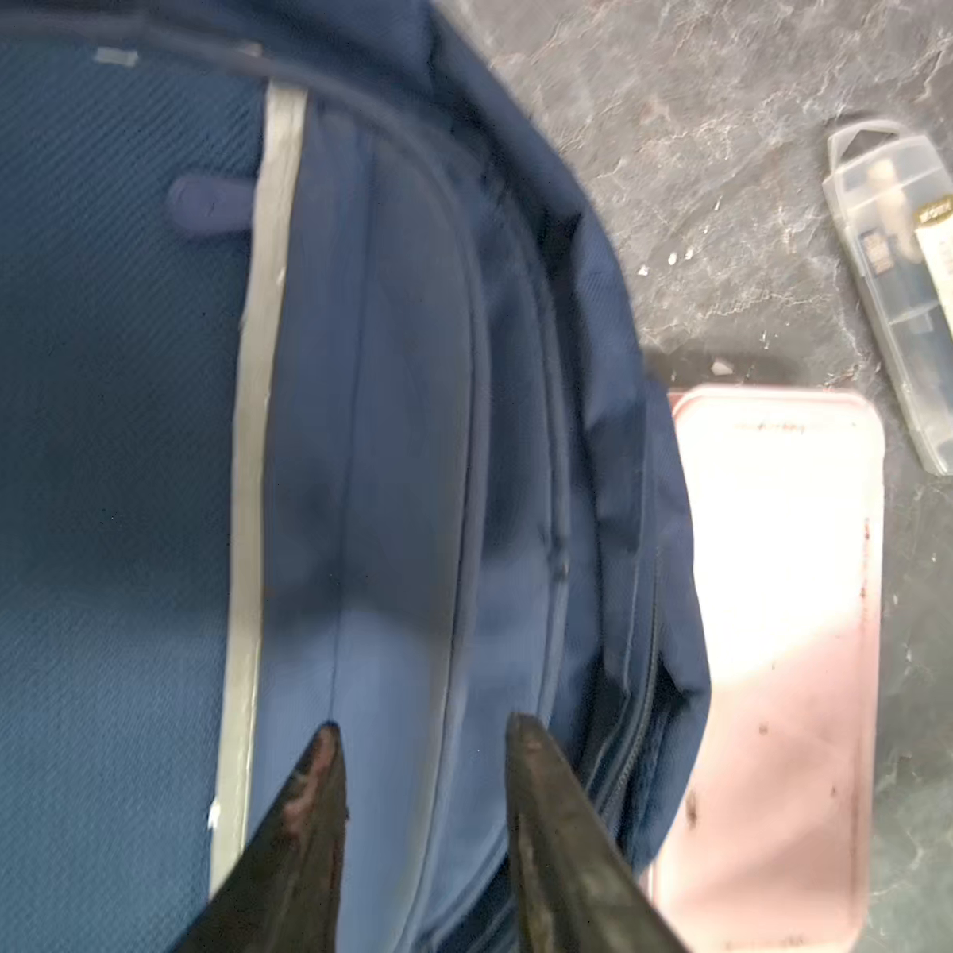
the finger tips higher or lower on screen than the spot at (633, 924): Higher
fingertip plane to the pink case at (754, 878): 4.6 centimetres
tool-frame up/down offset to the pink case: Down: 12.8 centimetres
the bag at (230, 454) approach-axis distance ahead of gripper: 6.0 centimetres
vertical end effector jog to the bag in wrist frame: Up: 2.7 centimetres
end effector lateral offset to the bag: Left: 4.8 centimetres
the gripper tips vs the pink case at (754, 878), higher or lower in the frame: Higher
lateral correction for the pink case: Right
